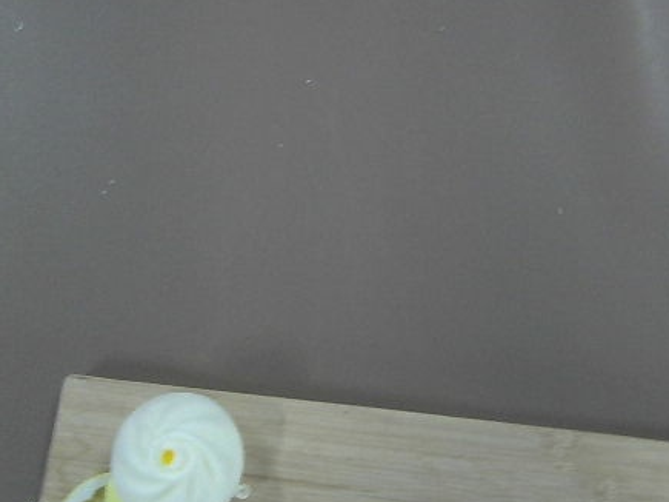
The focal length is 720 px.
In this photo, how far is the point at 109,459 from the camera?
33.9cm

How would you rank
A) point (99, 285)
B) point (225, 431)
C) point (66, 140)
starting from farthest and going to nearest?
point (66, 140) > point (99, 285) > point (225, 431)

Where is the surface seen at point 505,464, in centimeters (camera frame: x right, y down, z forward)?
(8.1, 10.0, 33.6)

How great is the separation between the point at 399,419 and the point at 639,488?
0.115 meters

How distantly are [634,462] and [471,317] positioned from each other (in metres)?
0.103

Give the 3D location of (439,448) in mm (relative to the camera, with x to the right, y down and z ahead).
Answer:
(50, 94, 340)

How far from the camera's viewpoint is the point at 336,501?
33.3 centimetres

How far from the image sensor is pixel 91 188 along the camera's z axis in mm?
408

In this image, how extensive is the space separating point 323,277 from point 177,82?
0.485ft

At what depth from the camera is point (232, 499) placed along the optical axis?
0.333 m

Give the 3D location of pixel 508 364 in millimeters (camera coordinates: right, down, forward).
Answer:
(89, 58, 365)

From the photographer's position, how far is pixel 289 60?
0.422m

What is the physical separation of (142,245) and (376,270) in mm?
129

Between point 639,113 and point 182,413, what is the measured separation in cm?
29.3

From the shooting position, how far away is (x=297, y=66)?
0.421 metres

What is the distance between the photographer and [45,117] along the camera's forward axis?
42.3 cm

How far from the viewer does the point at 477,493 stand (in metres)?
0.333

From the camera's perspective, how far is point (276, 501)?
0.333m

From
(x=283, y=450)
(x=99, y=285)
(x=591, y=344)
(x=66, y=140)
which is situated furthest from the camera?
(x=66, y=140)

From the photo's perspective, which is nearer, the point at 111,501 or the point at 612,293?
the point at 111,501

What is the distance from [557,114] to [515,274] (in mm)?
97

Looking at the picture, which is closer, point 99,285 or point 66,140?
point 99,285

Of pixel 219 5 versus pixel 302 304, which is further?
pixel 219 5
